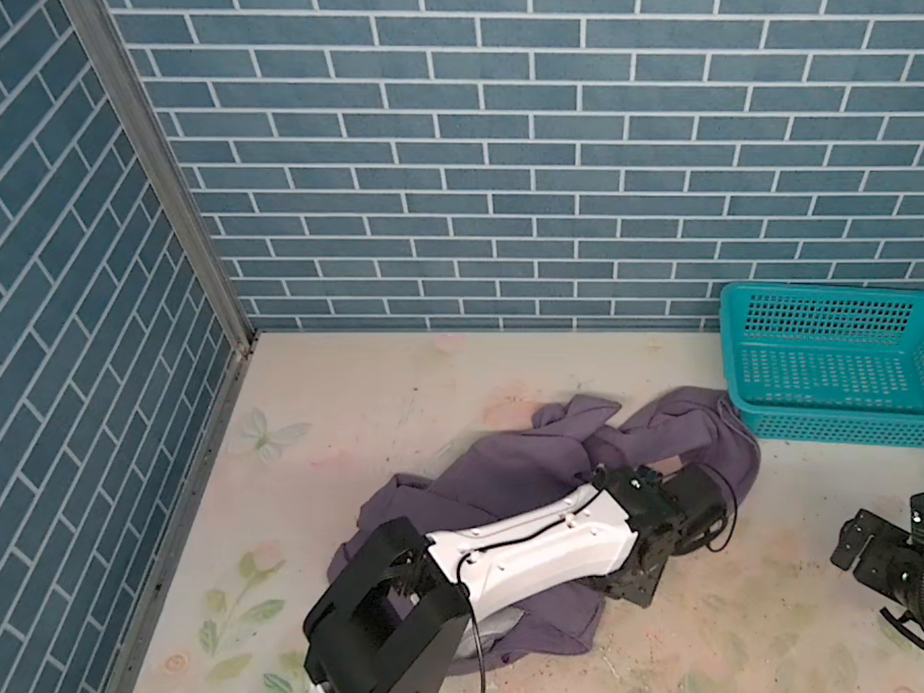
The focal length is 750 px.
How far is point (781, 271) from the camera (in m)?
1.180
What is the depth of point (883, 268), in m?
1.176
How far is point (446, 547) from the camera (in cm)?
52.5
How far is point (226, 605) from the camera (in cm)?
93.1
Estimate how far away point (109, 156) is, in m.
0.927
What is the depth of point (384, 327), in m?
1.261
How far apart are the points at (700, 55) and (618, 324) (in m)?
0.454
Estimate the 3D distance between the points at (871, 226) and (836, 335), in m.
0.177
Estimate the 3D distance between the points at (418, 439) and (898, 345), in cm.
77.0
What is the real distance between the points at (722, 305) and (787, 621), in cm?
47.0
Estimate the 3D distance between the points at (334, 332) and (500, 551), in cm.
82.9
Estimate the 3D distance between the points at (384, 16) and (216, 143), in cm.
30.7
